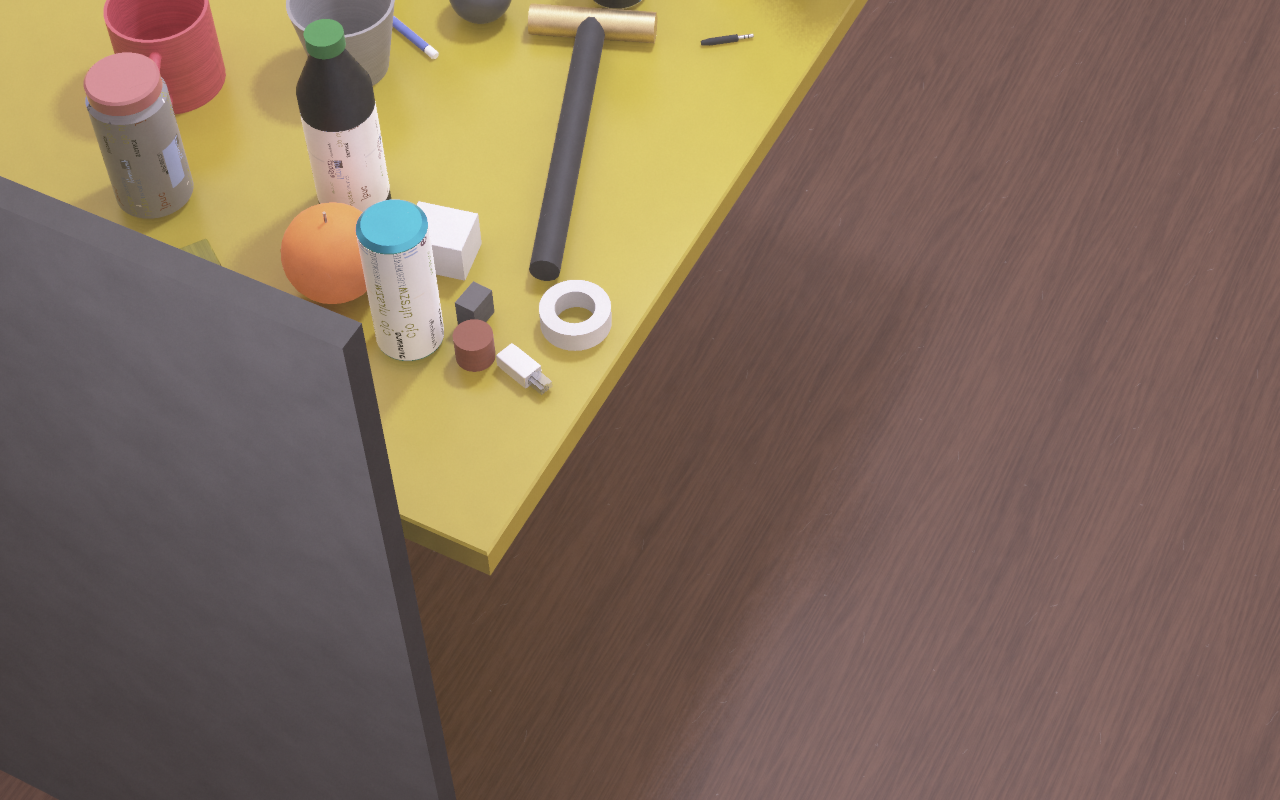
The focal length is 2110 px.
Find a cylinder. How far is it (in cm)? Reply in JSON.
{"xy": [474, 345], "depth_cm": 160.5}
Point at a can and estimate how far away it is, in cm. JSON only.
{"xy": [400, 279], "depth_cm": 154.8}
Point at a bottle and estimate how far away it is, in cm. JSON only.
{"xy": [340, 121], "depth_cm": 161.6}
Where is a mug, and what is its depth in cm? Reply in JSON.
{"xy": [175, 55], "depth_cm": 174.7}
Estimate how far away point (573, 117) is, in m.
1.75
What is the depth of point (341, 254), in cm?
161.3
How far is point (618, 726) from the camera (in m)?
2.13
